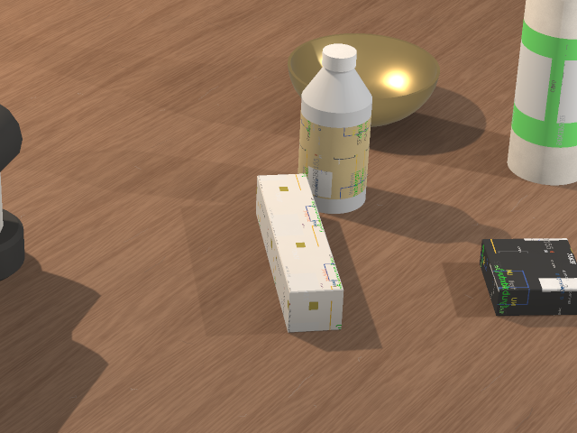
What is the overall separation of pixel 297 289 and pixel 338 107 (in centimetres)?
20.4

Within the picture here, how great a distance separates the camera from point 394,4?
2010 millimetres

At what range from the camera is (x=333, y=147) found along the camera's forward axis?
5.151 feet

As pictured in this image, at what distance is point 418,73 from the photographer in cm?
179.2

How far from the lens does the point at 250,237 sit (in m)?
1.564

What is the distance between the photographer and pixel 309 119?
1568 millimetres

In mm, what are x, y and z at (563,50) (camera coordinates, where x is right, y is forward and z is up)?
(247, 1595, 148)

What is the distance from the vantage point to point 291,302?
142.4 cm

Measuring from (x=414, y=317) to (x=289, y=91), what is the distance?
41.8 centimetres

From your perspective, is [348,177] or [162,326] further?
[348,177]

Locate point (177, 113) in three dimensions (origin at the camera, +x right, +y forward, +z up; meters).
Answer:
(-0.110, 1.761, 0.102)

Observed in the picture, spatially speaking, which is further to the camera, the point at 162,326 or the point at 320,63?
the point at 320,63

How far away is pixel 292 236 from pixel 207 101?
0.333m

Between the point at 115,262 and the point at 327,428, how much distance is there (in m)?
0.284

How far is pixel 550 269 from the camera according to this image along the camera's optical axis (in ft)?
4.883

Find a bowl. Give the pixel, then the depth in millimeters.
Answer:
(377, 69), 1818 millimeters

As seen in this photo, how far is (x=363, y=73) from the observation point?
5.967 ft

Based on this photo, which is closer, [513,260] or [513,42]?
[513,260]
